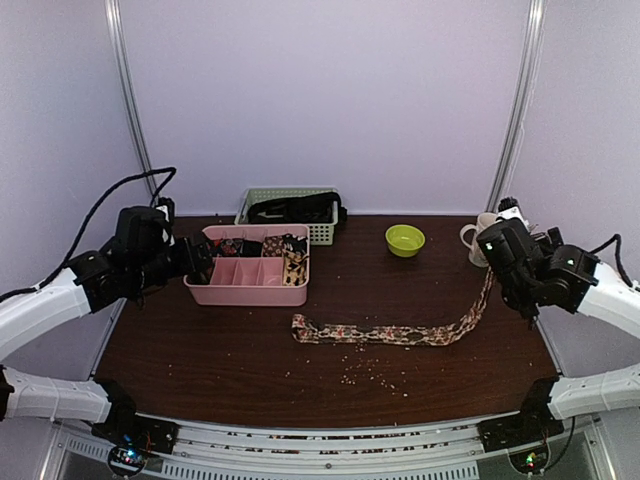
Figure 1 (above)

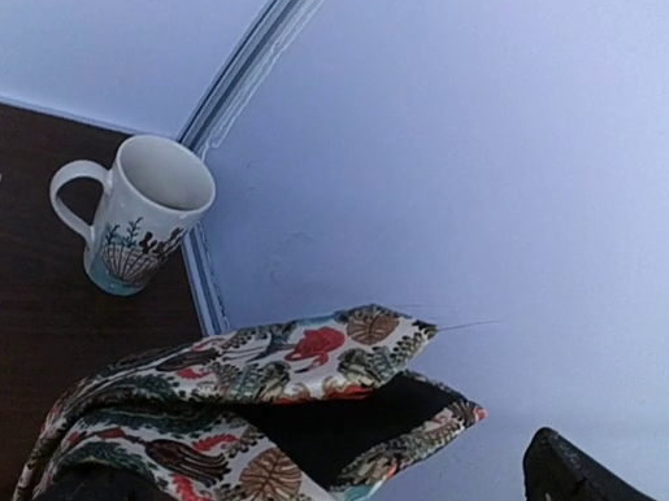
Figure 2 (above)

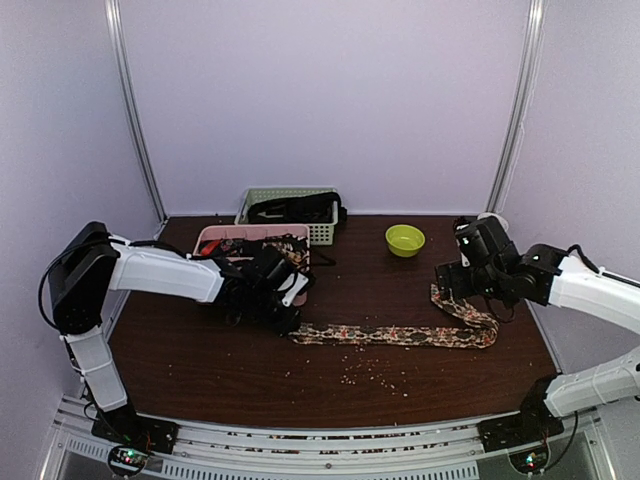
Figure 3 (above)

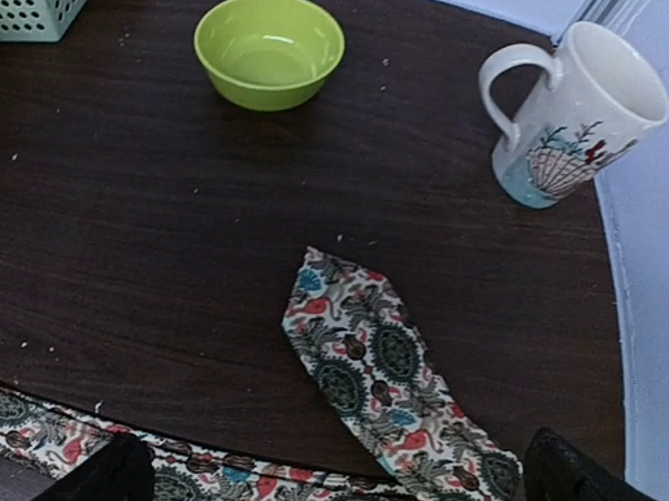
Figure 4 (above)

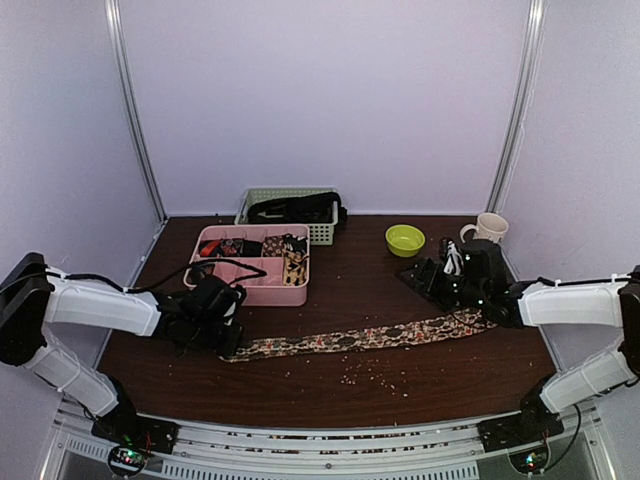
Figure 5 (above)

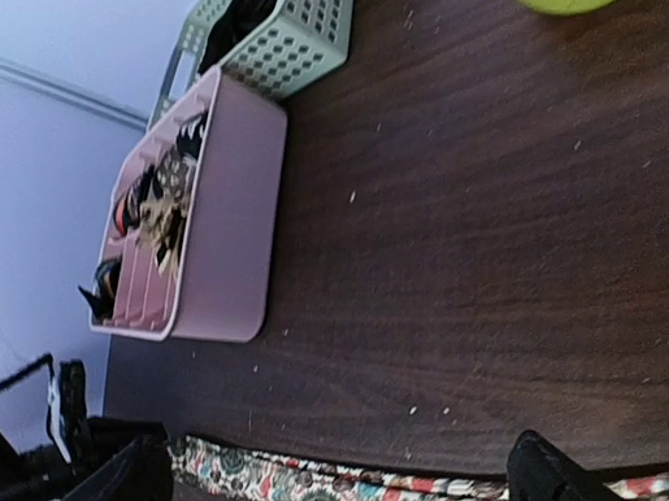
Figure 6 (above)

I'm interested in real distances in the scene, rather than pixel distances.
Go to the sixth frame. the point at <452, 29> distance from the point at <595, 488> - 11 inches
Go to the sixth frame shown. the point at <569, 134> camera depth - 8 inches
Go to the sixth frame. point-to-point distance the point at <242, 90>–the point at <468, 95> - 8 inches
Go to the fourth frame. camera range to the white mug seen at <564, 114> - 10 inches
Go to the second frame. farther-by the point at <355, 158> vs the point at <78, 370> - 4 inches
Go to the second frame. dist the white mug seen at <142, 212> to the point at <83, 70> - 12 inches
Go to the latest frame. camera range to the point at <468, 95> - 10 inches
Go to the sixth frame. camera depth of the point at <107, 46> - 24 inches
